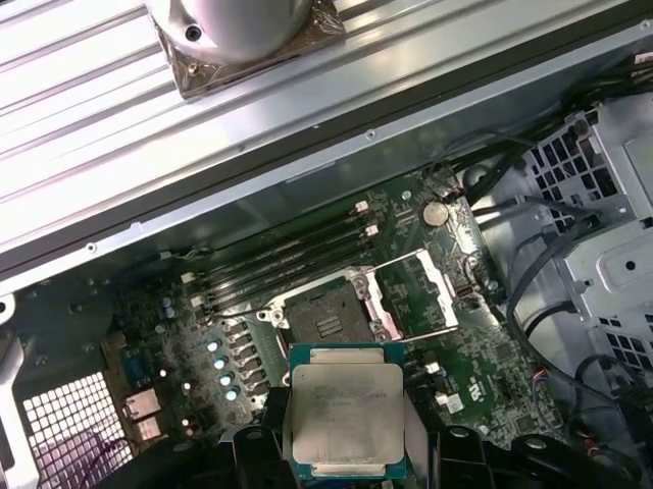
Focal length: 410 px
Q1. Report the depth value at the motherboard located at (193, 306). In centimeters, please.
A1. 31.3 centimeters

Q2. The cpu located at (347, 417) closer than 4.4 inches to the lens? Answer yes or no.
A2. No

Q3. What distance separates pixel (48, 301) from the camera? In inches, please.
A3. 8.8 inches

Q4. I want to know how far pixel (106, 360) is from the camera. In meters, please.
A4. 0.298 meters

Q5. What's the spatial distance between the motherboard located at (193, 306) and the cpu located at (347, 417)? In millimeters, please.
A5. 195 millimeters

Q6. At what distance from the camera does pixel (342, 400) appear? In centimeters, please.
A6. 15.5 centimeters

